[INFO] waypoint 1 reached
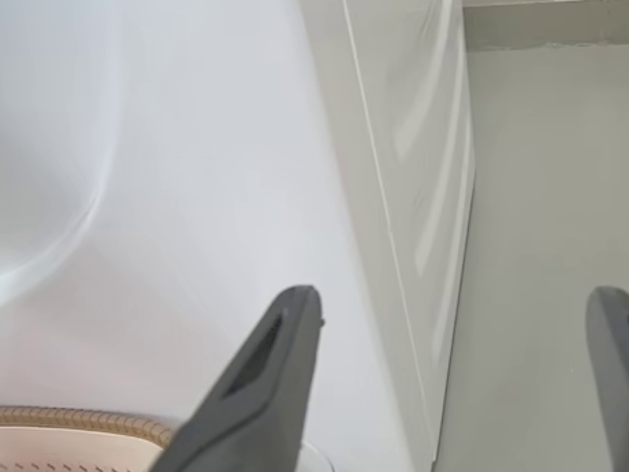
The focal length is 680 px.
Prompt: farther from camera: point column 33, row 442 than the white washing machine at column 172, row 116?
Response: yes

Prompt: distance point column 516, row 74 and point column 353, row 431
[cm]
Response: roughly 68.6 cm

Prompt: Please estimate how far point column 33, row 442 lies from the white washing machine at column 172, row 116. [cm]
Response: roughly 27.9 cm

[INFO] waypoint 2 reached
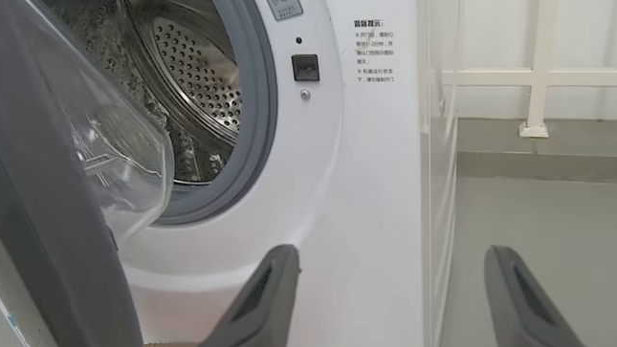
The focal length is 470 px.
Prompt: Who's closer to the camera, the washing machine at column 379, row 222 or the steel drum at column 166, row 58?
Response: the washing machine

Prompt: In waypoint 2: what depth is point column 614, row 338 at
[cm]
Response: roughly 61.3 cm

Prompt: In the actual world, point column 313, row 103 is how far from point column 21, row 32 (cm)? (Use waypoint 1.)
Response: roughly 12.4 cm

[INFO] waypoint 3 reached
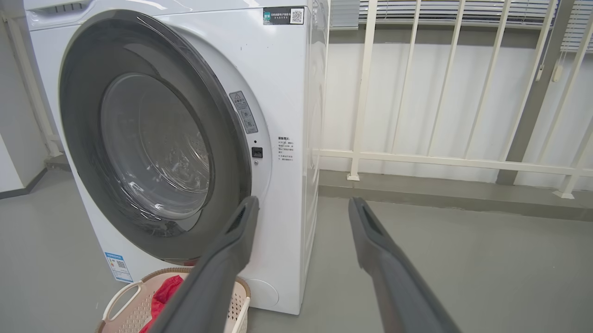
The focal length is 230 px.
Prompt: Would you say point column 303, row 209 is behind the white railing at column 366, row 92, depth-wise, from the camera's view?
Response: no

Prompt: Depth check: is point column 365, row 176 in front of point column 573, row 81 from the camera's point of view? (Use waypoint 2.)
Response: yes

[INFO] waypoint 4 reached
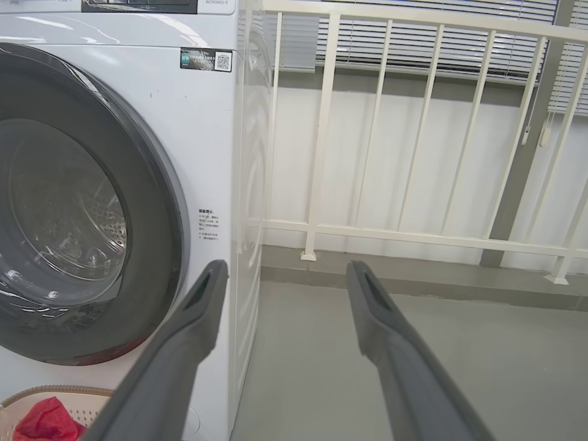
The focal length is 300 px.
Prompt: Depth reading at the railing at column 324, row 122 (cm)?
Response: roughly 118.8 cm

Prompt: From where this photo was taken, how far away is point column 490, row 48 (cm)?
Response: roughly 111.9 cm

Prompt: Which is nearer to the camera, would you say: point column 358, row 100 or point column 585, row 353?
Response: point column 585, row 353

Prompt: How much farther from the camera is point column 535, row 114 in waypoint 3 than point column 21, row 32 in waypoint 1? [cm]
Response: 76.4 cm

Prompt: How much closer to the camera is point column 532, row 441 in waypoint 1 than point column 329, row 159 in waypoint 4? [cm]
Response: 83.1 cm

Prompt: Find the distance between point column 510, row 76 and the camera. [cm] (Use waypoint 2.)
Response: roughly 112.1 cm

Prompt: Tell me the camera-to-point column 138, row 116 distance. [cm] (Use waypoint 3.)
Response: roughly 49.9 cm

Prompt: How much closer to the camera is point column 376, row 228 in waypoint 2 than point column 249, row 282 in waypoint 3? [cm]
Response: 15.3 cm

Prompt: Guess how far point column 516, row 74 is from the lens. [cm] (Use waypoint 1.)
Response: roughly 92.5 cm

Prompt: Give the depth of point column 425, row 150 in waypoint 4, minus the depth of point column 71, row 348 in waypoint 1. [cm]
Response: 89.8 cm

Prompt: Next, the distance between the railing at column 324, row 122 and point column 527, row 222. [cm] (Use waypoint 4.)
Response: roughly 102.2 cm

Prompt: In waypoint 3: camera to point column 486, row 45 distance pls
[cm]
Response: roughly 101.9 cm

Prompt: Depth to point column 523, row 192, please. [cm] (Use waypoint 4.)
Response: roughly 135.3 cm

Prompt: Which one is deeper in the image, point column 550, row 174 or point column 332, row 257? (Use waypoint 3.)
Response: point column 550, row 174

